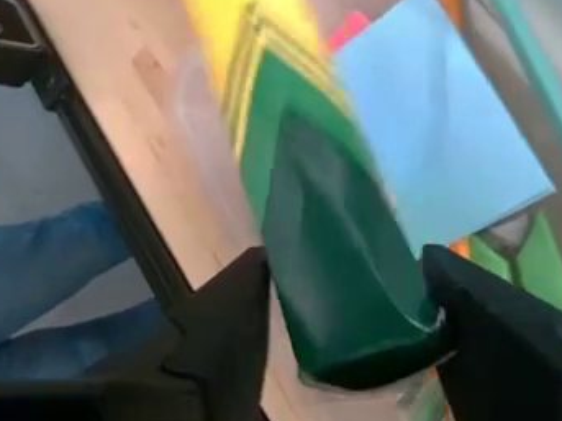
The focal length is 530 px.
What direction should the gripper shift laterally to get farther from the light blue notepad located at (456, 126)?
left
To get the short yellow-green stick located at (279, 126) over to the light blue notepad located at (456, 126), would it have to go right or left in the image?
right
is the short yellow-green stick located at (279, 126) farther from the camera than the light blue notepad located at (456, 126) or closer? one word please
closer
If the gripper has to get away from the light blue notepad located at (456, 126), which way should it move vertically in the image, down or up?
down
